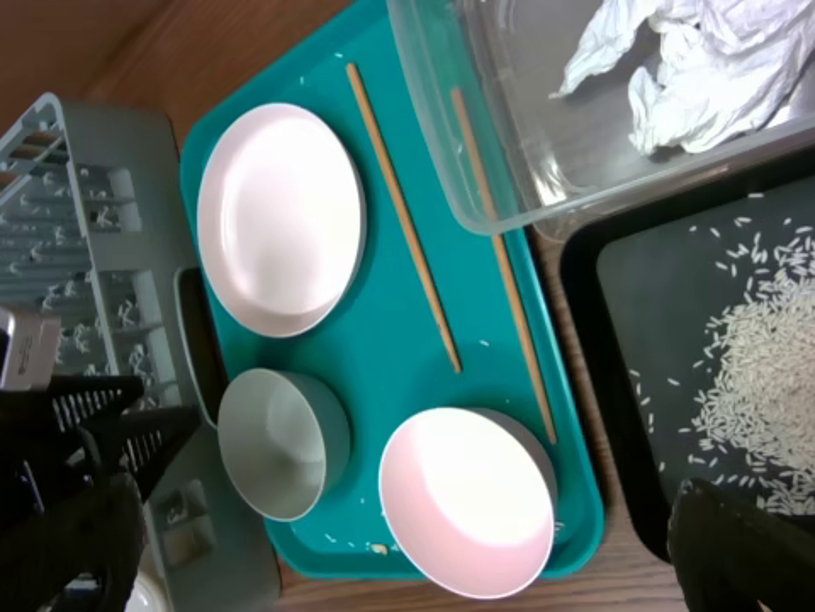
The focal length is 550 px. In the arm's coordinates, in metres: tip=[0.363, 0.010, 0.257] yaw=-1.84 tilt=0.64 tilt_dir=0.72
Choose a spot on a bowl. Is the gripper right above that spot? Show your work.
Bowl: pixel (467, 476)
Spot straight below the gripper: (646, 328)
Error right in the picture ~ -0.107 m
Error up in the picture ~ -0.110 m
Picture right, in the arm's axes = (cos(yaw), sin(yaw)) = (cos(-1.84), sin(-1.84)) = (-0.266, -0.964)
Picture up, in the arm's axes = (-sin(yaw), cos(yaw)) = (0.964, -0.266)
Move = error right * picture right + error up * picture up = -0.107 * (-0.266, -0.964) + (-0.110) * (0.964, -0.266) = (-0.078, 0.132) m
New position = tip + move = (0.363, 0.010) + (-0.078, 0.132) = (0.285, 0.142) m
Distance to move = sqrt((-0.078)**2 + 0.132**2) = 0.153 m
Lined up (within 0.02 m)? 0.153 >= 0.02, so no
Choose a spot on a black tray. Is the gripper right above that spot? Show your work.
Black tray: pixel (634, 257)
Spot straight below the gripper: (646, 328)
Error right in the picture ~ -0.008 m
Error up in the picture ~ 0.040 m
Picture right, in the arm's axes = (cos(yaw), sin(yaw)) = (cos(-1.84), sin(-1.84)) = (-0.266, -0.964)
Picture up, in the arm's axes = (-sin(yaw), cos(yaw)) = (0.964, -0.266)
Move = error right * picture right + error up * picture up = -0.008 * (-0.266, -0.964) + 0.040 * (0.964, -0.266) = (0.041, -0.003) m
New position = tip + move = (0.363, 0.010) + (0.041, -0.003) = (0.404, 0.007) m
Distance to move = sqrt(0.041**2 + (-0.003)**2) = 0.041 m
Lined up (within 0.02 m)? 0.041 >= 0.02, so no
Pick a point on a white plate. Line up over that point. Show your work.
White plate: pixel (279, 196)
Spot straight below the gripper: (646, 328)
Error right in the picture ~ -0.288 m
Error up in the picture ~ 0.088 m
Picture right, in the arm's axes = (cos(yaw), sin(yaw)) = (cos(-1.84), sin(-1.84)) = (-0.266, -0.964)
Picture up, in the arm's axes = (-sin(yaw), cos(yaw)) = (0.964, -0.266)
Move = error right * picture right + error up * picture up = -0.288 * (-0.266, -0.964) + 0.088 * (0.964, -0.266) = (0.161, 0.254) m
New position = tip + move = (0.363, 0.010) + (0.161, 0.254) = (0.524, 0.264) m
Distance to move = sqrt(0.161**2 + 0.254**2) = 0.301 m
Lined up to begin with (within 0.02 m)? 0.301 >= 0.02, so no
